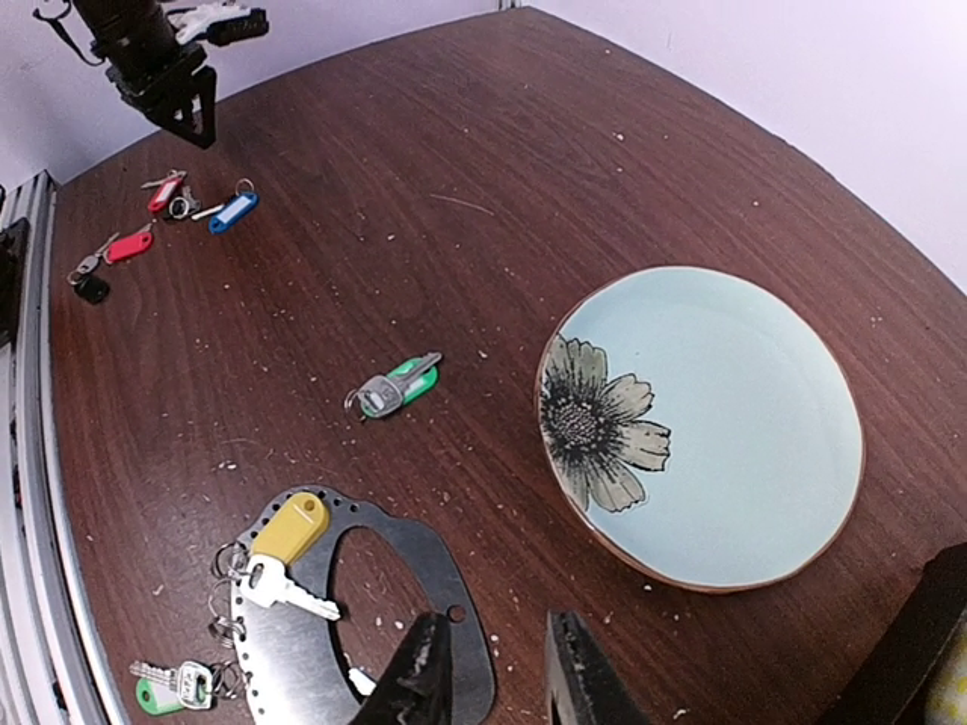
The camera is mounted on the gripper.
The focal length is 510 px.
Query: Would sliding the yellow-tagged key located at column 299, row 521 leftward in the image start closing the horizontal gap to the red-tagged key located at column 139, row 242?
Result: yes
Query: For someone looking through this camera's viewfinder, is the pale green flowered plate located at column 697, row 408 on their left or right?
Result: right
Query: If the green-tagged key located at column 384, row 393's image x-coordinate (increasing rightward) were mistakenly reported using the red-tagged key located at column 139, row 242's, would the value be too large or too small?
Result: too small
Query: If I pad the canvas so the pale green flowered plate located at column 697, row 408 ends up centred, which side needs no padding, right or left?
Result: left
Query: Rotating the picture 90 degrees counterclockwise, which would sit farther right, the yellow-tagged key located at column 299, row 521 or the green-tagged key located at column 384, row 393?
Result: the yellow-tagged key
